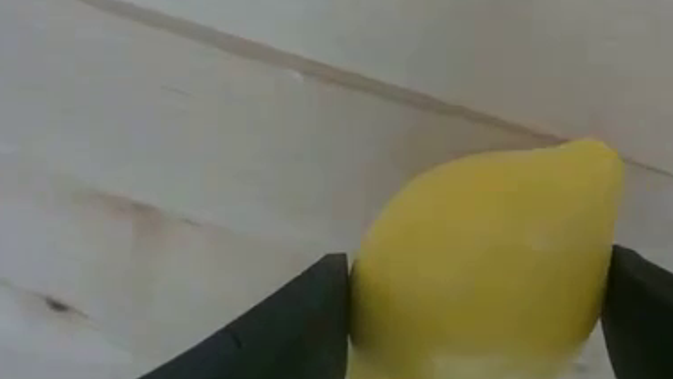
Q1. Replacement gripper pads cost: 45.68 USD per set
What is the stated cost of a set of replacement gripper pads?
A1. The stated cost is 45.68 USD per set.

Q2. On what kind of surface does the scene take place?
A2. The scene takes place on a pale wooden surface with visible seams and knots.

Q3. From the yellow lemon seen at (481,274), how far is point (388,231)?
A3. About 1.7 cm

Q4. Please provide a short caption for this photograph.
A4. Lemon-shaped object between gripper fingers

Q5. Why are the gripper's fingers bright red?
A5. The gripper's fingers are not bright red; they are black or very dark.

